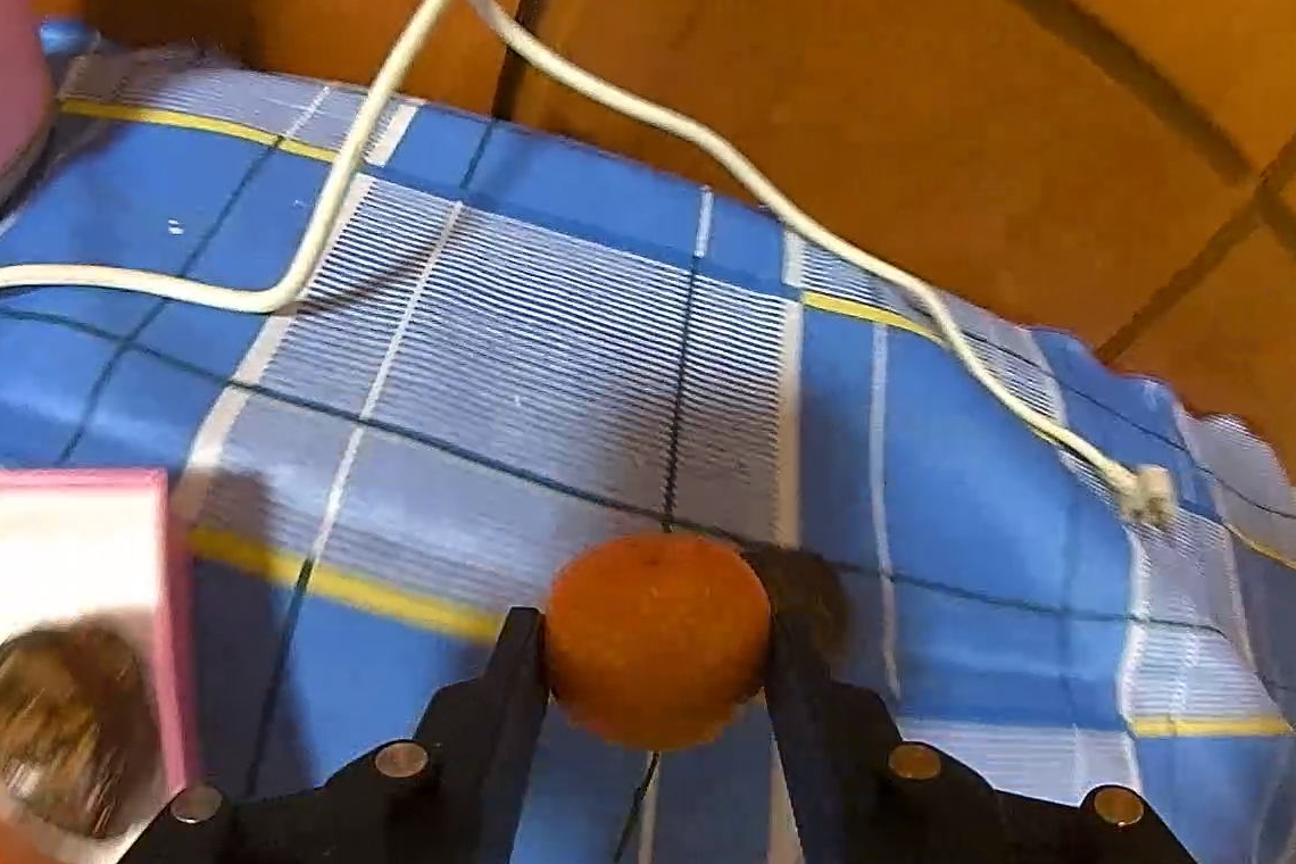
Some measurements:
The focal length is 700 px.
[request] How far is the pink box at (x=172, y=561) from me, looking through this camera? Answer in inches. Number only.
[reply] 4.9
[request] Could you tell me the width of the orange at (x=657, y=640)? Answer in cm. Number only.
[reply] 3.5
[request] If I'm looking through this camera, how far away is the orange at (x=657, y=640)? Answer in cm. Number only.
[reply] 10.1
